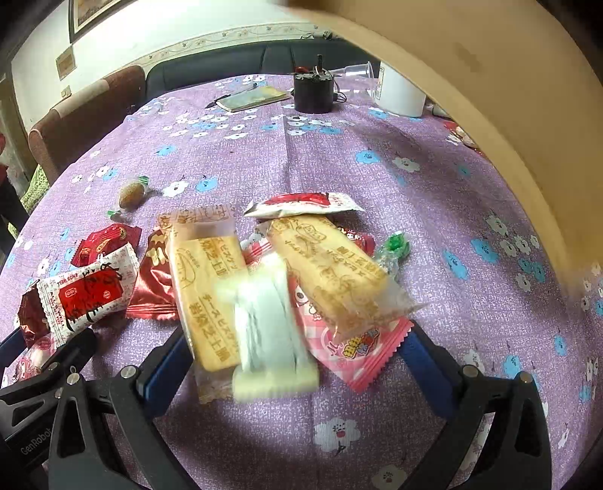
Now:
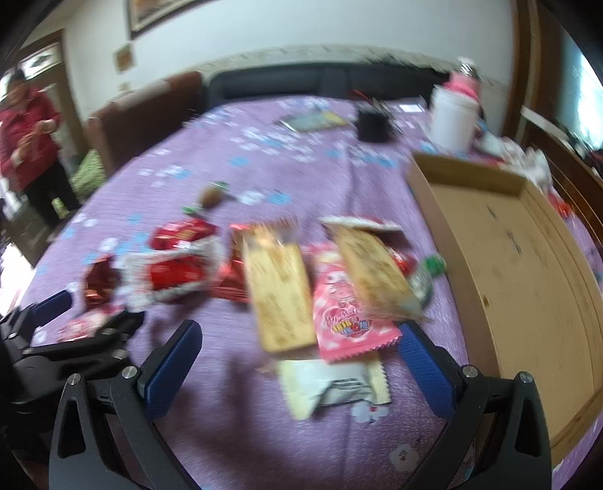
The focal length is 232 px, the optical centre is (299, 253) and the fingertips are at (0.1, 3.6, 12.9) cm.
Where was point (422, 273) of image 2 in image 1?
[387, 255]
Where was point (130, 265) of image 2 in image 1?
[45, 292]
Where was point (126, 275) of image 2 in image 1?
[44, 304]
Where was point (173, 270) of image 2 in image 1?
[85, 293]
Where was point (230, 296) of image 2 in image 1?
[147, 314]
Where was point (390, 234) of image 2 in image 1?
[340, 214]
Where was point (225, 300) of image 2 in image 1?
[144, 319]
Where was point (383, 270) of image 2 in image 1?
[341, 262]
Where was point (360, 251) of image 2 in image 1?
[304, 247]
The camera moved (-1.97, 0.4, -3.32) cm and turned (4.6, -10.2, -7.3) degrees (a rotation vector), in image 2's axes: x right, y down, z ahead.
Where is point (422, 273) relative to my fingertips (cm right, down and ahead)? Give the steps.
Match in image 1: (387, 255)
Lens distortion: too large to triangulate
Depth ~ 14.6 cm
Right of the camera ~ 8.6 cm
Down from the camera ~ 1.4 cm
From the fingertips = (right, down, depth) - fingertips = (8.6, 1.4, 14.6) - (0.1, 3.6, 12.9) = (8.5, -2.2, 1.7) cm
Is that point where the fingertips would close? no
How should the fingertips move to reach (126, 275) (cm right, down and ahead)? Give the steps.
Match in image 1: (44, 304)
Lens distortion: too large to triangulate
Depth ~ 12.3 cm
Right of the camera ~ -11.6 cm
Down from the camera ~ 1.5 cm
From the fingertips = (right, down, depth) - fingertips = (-11.6, 1.5, 12.3) - (0.1, 3.6, 12.9) = (-11.7, -2.1, -0.6) cm
Is that point where the fingertips would close? no
